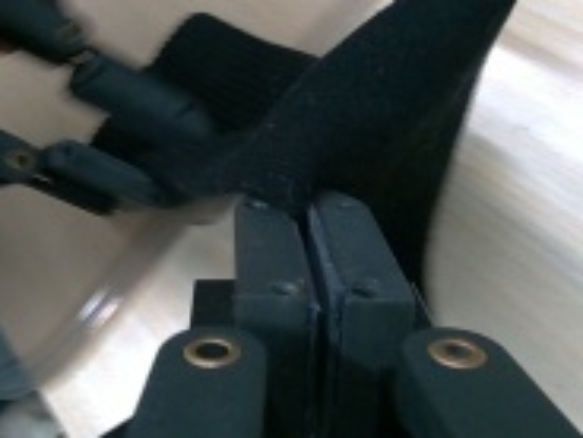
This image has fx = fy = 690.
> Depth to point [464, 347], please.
about 7.4 centimetres
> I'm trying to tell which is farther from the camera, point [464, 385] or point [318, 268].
point [318, 268]
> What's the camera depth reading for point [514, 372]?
about 6.9 centimetres
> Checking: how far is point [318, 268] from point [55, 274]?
about 17.5 centimetres
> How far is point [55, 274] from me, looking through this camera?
about 24.0 centimetres
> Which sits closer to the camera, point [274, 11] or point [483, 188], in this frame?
point [483, 188]
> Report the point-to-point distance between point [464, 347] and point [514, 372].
about 0.6 centimetres
